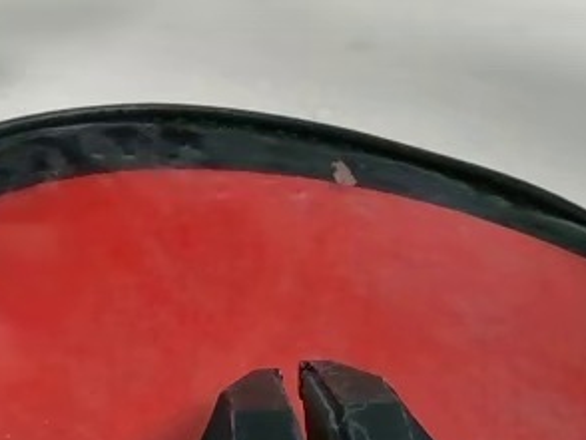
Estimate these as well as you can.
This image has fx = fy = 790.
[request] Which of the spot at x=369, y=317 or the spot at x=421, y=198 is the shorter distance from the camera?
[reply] The spot at x=369, y=317
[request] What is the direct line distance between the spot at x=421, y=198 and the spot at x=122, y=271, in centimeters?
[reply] 6.3cm
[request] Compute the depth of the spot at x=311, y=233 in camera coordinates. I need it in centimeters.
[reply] 14.9cm
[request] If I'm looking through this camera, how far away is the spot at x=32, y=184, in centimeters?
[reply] 15.2cm
